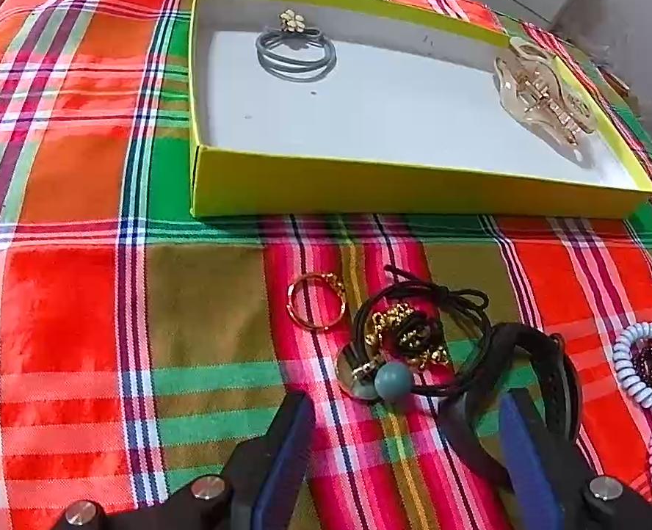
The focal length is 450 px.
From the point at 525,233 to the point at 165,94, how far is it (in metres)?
0.193

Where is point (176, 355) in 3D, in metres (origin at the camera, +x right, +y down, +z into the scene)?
(-0.048, 0.028, 0.135)

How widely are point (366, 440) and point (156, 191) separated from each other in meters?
0.118

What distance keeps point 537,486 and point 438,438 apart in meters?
0.071

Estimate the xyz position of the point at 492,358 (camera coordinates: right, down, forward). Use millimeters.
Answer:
(59, 34, 152)

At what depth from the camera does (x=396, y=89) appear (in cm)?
24.8

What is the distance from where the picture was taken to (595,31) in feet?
3.119

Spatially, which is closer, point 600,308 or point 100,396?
point 100,396

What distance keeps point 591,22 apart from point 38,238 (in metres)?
1.305

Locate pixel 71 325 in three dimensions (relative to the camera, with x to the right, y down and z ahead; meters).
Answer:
(-0.082, 0.018, 0.127)

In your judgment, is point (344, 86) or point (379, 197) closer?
point (379, 197)

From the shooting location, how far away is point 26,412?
0.109 metres

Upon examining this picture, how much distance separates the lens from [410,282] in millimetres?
171

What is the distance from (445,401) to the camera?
0.481 ft

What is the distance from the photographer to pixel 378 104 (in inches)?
9.22

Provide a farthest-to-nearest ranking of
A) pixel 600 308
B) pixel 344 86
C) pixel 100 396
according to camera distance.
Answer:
pixel 344 86 > pixel 600 308 > pixel 100 396

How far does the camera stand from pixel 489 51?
0.295 meters

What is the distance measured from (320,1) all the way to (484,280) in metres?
0.191

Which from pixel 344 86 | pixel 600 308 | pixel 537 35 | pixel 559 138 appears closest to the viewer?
pixel 600 308

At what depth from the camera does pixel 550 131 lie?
0.890ft

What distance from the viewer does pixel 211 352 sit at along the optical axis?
0.458 ft

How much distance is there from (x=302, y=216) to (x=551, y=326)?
0.121m

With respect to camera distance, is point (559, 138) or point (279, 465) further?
point (559, 138)
